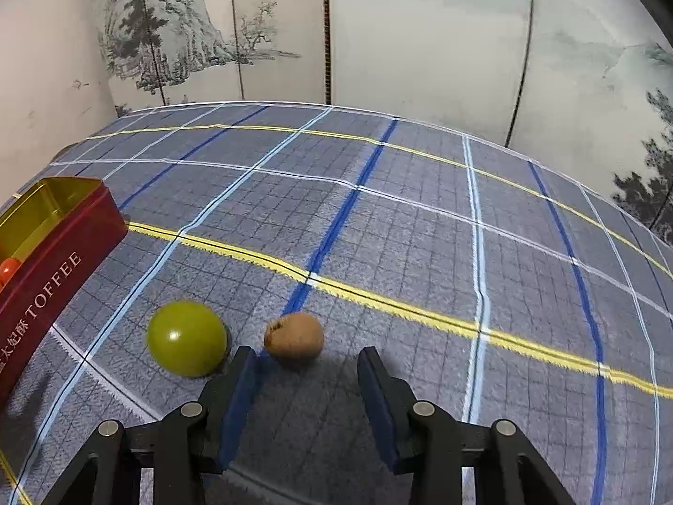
### With the gripper camera view in mind, would the brown kiwi be wider than 64 mm?
A) No B) Yes
A

### The brown kiwi is the target. Which way does the green ball-like fruit at column 187, row 338 have to move in the image to reach it, right or left?
A) left B) right
B

